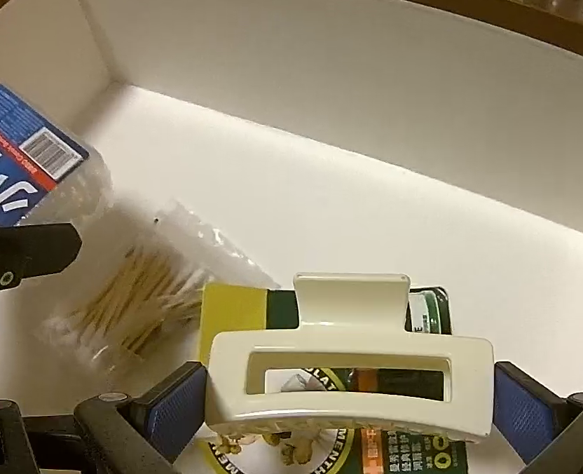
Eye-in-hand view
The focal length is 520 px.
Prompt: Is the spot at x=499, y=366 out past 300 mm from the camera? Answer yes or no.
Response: No.

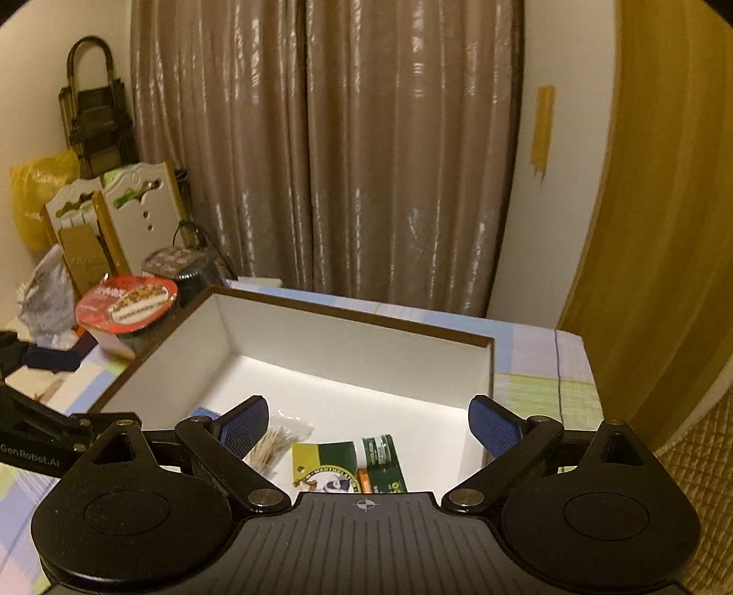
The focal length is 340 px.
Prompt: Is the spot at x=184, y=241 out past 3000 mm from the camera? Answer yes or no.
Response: No.

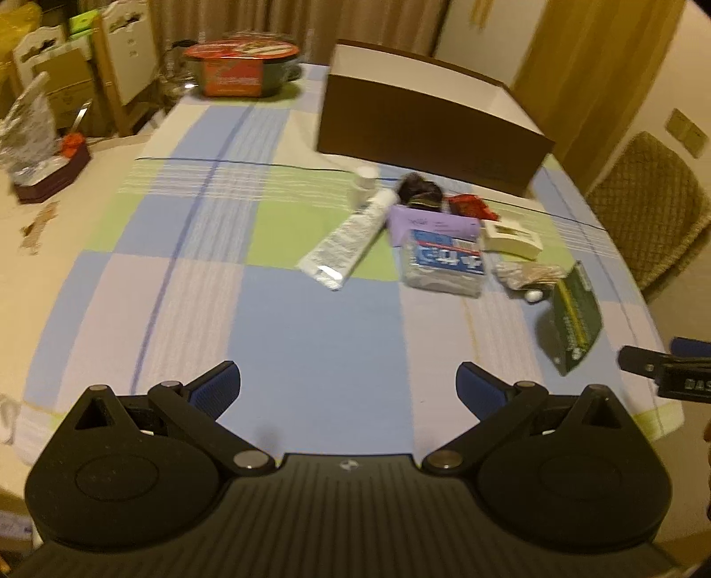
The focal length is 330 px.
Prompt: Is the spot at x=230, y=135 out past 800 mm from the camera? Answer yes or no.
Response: No.

